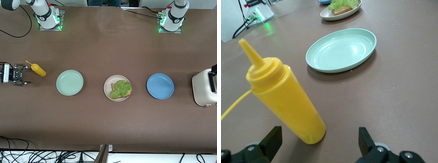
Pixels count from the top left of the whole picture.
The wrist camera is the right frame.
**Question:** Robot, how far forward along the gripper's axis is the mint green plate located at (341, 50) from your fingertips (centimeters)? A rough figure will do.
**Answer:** ~23 cm

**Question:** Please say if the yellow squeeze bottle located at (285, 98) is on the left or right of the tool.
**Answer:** left

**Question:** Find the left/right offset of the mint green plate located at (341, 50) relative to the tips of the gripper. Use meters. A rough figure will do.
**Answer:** right: 0.05 m

